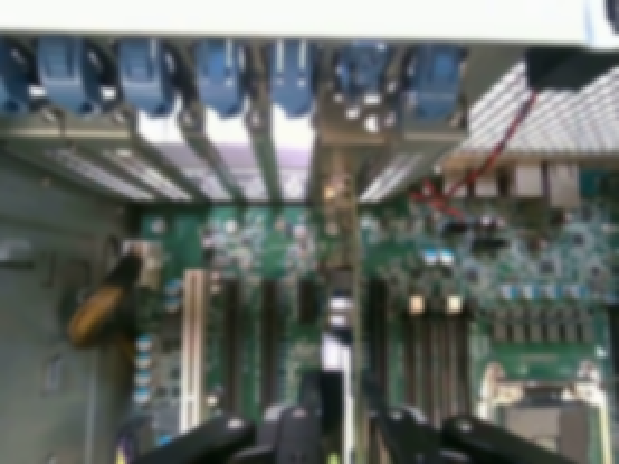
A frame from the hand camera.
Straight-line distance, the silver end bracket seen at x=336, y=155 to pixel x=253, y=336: 12.5 cm.
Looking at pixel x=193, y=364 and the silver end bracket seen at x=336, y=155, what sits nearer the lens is the silver end bracket seen at x=336, y=155.
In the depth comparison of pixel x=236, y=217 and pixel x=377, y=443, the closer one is pixel x=377, y=443.
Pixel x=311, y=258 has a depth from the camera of 22.2 cm.
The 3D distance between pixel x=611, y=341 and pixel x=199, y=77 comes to 26.2 cm.
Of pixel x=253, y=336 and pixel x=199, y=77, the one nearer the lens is pixel x=199, y=77.
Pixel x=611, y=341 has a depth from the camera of 22.2 cm.
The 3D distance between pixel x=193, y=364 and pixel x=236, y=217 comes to 8.5 cm.
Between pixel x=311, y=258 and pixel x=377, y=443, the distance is 13.4 cm.
